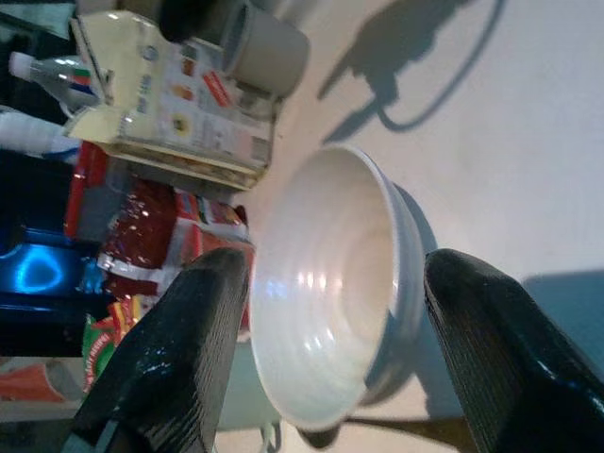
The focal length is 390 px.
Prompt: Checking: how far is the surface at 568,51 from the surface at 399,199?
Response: about 10.3 centimetres

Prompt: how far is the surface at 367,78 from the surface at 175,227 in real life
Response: about 29.1 centimetres

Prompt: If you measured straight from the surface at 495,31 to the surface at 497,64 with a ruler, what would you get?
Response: about 2.1 centimetres

